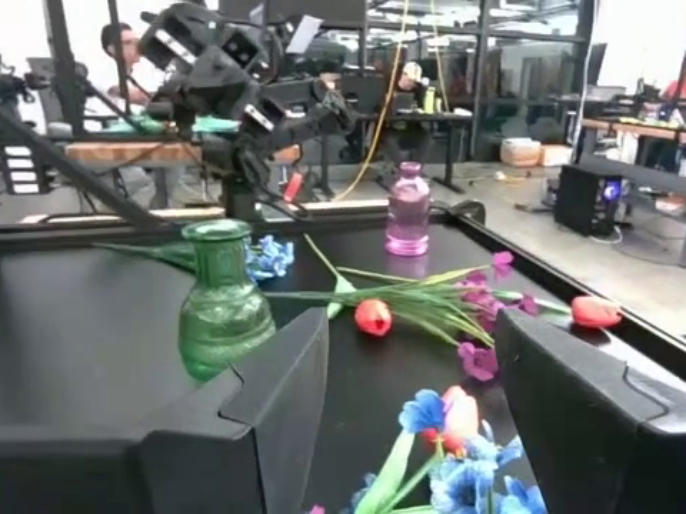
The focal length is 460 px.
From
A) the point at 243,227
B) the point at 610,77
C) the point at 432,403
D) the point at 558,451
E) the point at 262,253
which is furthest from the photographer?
the point at 610,77

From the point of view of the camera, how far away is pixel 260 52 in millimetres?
606

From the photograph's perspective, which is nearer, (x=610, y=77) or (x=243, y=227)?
(x=243, y=227)

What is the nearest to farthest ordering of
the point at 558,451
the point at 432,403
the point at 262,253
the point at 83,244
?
the point at 558,451 → the point at 432,403 → the point at 262,253 → the point at 83,244

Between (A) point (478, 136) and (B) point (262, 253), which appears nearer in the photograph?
(B) point (262, 253)

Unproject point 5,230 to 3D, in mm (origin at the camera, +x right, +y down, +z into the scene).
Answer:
(-494, -39, 716)

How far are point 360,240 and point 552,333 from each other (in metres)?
0.656

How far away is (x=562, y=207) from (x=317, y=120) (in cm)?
339.6

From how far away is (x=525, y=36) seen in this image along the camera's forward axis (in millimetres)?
4808

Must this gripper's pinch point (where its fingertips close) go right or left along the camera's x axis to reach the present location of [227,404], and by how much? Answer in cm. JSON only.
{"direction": "left", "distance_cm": 3.5}

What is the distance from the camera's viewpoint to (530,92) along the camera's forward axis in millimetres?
5027

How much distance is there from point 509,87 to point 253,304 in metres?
5.364

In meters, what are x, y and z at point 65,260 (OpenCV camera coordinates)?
(-0.374, 0.005, 0.655)

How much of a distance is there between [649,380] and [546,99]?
576.7cm

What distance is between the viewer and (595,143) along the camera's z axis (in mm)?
3775

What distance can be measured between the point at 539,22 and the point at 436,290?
5451mm

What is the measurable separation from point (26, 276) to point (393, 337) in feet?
1.529

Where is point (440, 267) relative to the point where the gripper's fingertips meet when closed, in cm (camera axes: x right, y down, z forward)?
(11.7, -0.3, 52.7)

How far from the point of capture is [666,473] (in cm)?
5.1

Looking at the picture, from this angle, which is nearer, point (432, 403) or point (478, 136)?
point (432, 403)

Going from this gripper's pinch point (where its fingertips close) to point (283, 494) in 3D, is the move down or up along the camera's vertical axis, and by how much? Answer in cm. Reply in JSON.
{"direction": "down", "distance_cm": 1.9}

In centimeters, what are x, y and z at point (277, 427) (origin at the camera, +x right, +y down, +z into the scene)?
(-0.9, 2.5, 6.8)

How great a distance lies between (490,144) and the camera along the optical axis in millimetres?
5320

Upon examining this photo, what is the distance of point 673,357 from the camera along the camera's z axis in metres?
0.410

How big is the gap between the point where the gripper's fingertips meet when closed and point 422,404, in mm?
141

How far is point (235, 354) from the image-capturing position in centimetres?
35.0

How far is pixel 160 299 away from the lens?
21.40 inches
